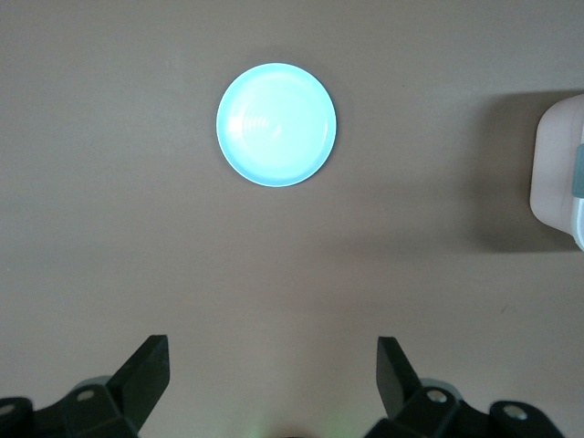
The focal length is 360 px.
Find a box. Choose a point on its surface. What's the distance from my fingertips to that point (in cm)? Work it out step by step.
Where the fingertips would meet: at (272, 356), depth ≈ 16.4 cm
Box: at (558, 174), depth ≈ 48.2 cm
Ahead = object depth - fingertip depth = 48.2 - 16.4 = 31.8 cm
Right of the fingertips ≈ 37.3 cm
Down from the fingertips ≈ -12.9 cm
Distance = √(ahead² + right² + down²) = √(31.8² + 37.3² + (-12.9)²) = 50.7 cm
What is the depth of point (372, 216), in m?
0.590
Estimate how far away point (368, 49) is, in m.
0.538
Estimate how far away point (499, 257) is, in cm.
59.7
